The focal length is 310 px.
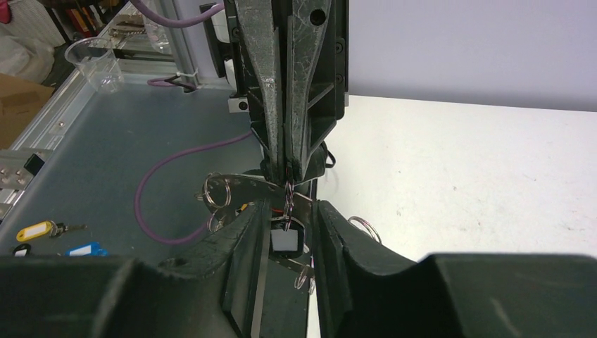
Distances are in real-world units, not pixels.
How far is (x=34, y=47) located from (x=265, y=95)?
2.576 m

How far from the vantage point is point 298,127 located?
0.139 meters

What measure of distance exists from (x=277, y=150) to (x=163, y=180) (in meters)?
0.459

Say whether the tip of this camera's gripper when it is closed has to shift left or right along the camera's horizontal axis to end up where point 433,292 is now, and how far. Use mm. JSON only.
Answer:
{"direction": "right", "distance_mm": 18}

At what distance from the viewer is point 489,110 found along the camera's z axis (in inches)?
25.66

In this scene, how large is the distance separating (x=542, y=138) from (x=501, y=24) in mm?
243

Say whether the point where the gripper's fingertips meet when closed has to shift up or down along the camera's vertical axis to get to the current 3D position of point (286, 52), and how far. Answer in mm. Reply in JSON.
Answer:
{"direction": "up", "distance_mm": 76}

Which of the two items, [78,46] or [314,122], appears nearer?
[314,122]

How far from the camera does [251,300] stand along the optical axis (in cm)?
9.2

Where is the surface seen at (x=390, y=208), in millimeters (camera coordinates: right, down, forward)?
(158, 66, 513)

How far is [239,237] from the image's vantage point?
3.72 inches

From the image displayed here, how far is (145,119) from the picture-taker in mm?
628

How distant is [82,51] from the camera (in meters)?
0.629

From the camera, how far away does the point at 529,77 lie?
2.046 feet

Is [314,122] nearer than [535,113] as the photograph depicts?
Yes

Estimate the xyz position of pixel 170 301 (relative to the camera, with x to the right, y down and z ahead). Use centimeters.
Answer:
(-1.7, 1.8, 4.1)

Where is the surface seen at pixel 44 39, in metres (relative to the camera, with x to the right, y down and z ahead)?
(-1.643, -0.843, 1.965)

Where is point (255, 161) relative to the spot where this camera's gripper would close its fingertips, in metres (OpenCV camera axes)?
(-0.072, -0.031, 0.417)

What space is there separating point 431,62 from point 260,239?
629 millimetres

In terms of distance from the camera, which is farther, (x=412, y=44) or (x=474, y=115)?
(x=474, y=115)

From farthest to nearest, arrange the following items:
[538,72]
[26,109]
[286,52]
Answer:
[26,109], [538,72], [286,52]

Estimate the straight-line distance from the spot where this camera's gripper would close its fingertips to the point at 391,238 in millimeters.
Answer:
376

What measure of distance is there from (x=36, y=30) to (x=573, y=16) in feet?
8.614

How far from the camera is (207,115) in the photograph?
0.637 metres

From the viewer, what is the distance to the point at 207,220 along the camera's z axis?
495mm

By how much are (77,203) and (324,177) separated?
1.392ft

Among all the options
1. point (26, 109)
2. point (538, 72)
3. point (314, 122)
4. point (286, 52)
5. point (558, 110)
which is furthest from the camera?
point (26, 109)
